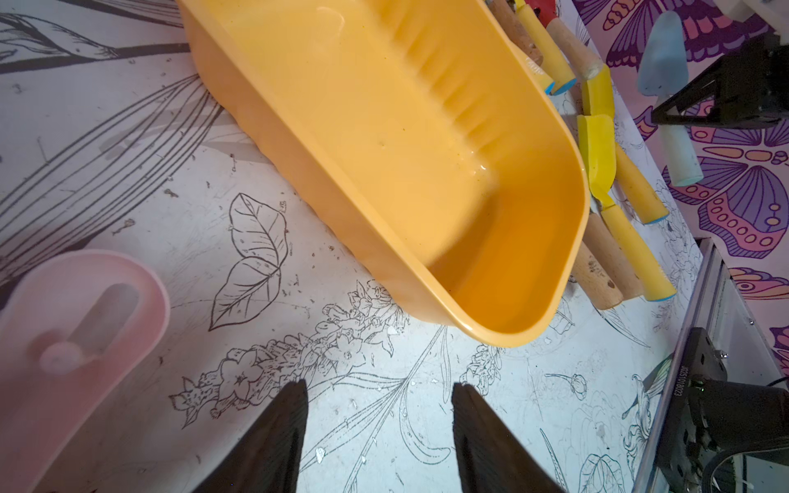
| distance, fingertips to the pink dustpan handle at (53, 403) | 9.9cm |
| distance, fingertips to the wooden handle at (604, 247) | 26.9cm |
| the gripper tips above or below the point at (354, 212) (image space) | below |
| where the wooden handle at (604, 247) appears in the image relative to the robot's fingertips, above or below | above |
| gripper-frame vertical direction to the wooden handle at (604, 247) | down |
